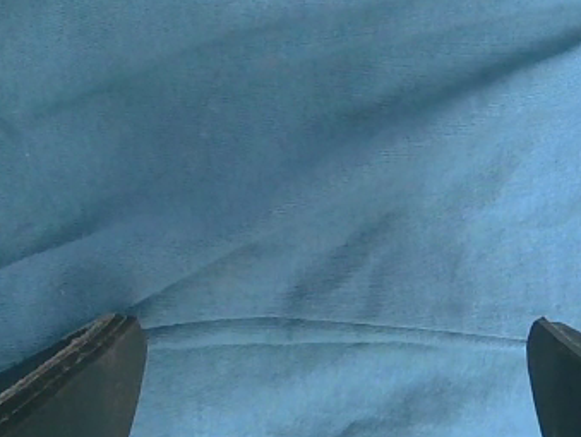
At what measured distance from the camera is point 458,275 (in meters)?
0.185

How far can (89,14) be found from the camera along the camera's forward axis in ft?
0.488

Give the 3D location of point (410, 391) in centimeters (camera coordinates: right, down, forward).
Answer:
(3.4, 5.0, 18.8)

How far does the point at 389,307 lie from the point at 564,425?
6.7cm

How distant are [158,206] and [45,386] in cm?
6.6

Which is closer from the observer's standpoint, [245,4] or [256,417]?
[245,4]

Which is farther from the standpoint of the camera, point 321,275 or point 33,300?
point 321,275

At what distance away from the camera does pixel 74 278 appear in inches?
6.02

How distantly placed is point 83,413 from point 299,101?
88mm

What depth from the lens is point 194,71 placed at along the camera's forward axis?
0.529 feet

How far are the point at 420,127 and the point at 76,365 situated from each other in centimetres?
10.3

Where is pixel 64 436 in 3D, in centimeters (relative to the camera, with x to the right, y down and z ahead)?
(-3.6, 3.5, 11.0)

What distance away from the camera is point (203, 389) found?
6.91 inches

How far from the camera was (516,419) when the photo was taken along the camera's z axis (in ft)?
0.645

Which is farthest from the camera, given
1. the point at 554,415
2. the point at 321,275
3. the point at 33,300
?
the point at 321,275

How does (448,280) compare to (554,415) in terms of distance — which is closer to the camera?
(554,415)

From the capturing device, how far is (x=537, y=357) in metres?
0.139

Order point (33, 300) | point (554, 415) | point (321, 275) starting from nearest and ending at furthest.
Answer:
point (554, 415) → point (33, 300) → point (321, 275)

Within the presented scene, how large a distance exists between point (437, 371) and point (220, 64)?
103 mm

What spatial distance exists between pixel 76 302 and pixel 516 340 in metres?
0.121

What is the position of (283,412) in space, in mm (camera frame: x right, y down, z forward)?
(-2, 53, 181)

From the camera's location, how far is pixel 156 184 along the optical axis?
0.163m

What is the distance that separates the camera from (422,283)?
0.599 ft
